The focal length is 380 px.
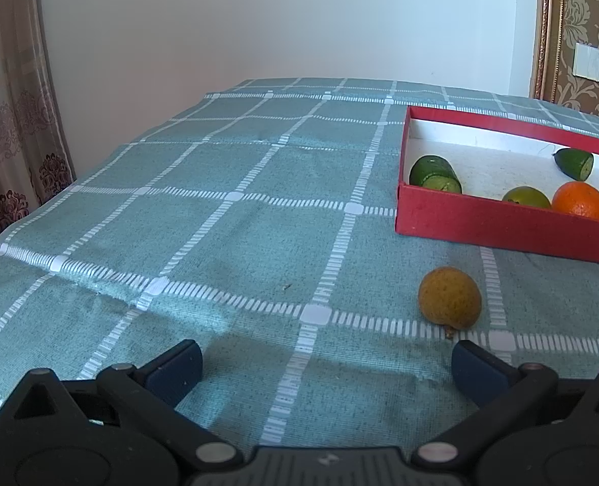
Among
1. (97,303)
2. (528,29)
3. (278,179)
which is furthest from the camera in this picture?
(528,29)

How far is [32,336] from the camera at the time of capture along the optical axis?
0.163 metres

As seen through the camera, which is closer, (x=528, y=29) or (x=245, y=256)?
(x=245, y=256)

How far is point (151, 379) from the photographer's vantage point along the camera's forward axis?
0.326 ft

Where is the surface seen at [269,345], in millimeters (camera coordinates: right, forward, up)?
(-13, 158, -44)

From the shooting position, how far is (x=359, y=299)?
0.180 metres

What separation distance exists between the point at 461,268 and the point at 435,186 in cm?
5.6

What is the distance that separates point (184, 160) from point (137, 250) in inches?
5.67

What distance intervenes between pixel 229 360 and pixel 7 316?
0.149 m

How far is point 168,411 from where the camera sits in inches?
2.93

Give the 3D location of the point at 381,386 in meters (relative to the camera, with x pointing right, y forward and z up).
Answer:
(0.031, 0.137, -0.056)

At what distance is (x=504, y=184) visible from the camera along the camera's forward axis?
270 mm

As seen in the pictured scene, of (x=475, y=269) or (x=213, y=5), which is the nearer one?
(x=475, y=269)

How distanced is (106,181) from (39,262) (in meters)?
0.129

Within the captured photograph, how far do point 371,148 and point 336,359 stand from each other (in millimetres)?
244

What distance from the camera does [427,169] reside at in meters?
0.227

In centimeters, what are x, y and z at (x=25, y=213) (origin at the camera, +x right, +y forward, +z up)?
(-67.4, 74.5, 7.7)

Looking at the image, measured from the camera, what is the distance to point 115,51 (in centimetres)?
75.4

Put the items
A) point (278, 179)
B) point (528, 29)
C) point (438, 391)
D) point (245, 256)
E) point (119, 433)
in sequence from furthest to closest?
point (528, 29)
point (278, 179)
point (245, 256)
point (438, 391)
point (119, 433)

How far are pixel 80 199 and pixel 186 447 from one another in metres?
0.304

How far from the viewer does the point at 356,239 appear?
0.731 ft

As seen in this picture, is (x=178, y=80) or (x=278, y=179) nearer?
(x=278, y=179)

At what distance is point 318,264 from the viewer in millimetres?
206
